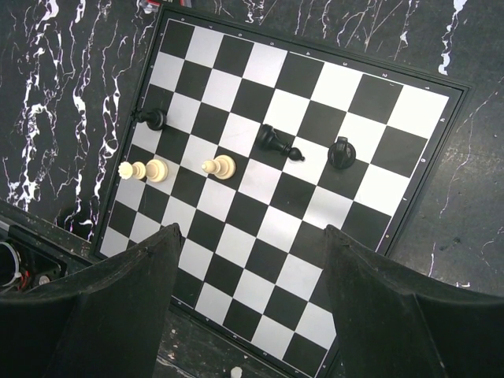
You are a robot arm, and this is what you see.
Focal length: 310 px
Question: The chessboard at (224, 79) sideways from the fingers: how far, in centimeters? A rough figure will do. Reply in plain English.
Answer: The off-center distance of the chessboard at (224, 79) from the gripper centerline is 3 cm left.

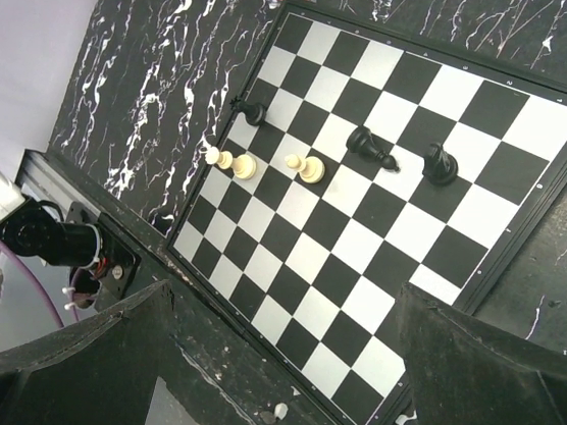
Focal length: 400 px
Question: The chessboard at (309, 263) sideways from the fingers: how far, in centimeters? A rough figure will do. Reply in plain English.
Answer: The off-center distance of the chessboard at (309, 263) from the gripper centerline is 2 cm right.

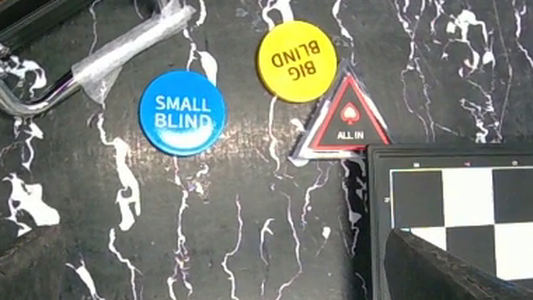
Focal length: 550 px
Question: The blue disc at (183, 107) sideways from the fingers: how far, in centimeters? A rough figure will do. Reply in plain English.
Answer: The off-center distance of the blue disc at (183, 107) from the gripper centerline is 3 cm left.

